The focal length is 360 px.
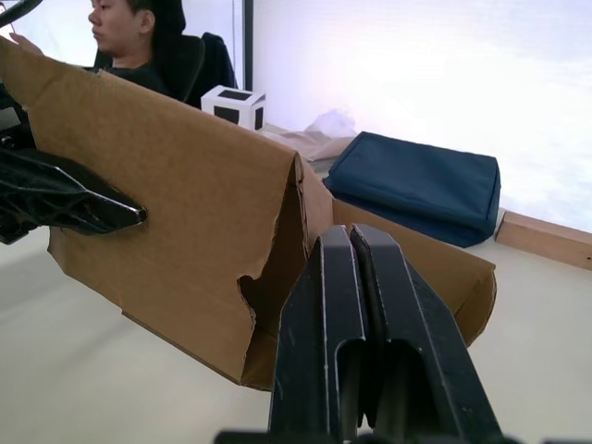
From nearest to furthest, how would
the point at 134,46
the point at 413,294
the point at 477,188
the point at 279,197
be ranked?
1. the point at 413,294
2. the point at 279,197
3. the point at 477,188
4. the point at 134,46

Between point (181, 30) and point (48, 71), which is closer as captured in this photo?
point (48, 71)

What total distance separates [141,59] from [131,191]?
3.064ft

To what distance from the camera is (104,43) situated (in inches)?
35.17

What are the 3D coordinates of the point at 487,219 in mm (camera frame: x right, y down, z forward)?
(242, 1, 451)

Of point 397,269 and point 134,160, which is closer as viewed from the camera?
point 397,269

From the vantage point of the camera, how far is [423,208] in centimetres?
47.5

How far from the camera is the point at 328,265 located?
7.1 cm

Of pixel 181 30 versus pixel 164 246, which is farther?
pixel 181 30

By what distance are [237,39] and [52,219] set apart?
3.317 feet

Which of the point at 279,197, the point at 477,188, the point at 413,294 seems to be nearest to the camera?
the point at 413,294

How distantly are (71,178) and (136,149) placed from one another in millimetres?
29

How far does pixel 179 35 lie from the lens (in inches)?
35.76

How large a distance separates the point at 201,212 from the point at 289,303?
0.201ft

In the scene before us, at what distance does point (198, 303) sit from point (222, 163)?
5.7 centimetres

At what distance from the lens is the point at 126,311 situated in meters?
0.16

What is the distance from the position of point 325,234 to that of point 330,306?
0.03 meters

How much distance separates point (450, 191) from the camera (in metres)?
0.50

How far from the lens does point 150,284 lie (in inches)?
5.58

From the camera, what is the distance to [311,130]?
0.78 m

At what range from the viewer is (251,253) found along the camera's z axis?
0.370 feet

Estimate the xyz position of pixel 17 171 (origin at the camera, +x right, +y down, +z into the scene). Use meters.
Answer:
(-0.102, -0.017, 0.131)

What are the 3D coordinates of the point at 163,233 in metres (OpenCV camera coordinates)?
(-0.046, 0.005, 0.128)
